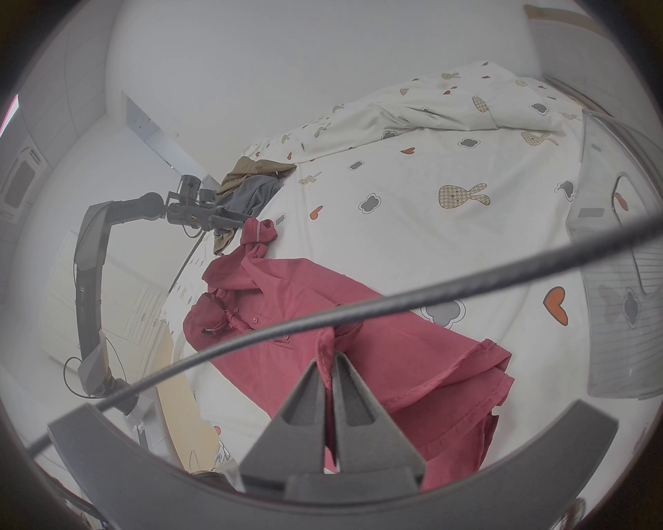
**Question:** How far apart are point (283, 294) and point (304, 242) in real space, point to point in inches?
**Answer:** ~5.6 in

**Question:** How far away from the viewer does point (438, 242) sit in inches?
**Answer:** ~8.4 in

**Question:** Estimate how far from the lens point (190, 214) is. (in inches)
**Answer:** ~13.2 in

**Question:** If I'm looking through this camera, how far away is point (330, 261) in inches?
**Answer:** ~11.9 in

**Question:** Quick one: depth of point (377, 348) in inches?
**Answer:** ~6.8 in

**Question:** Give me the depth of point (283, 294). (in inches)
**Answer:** ~10.4 in

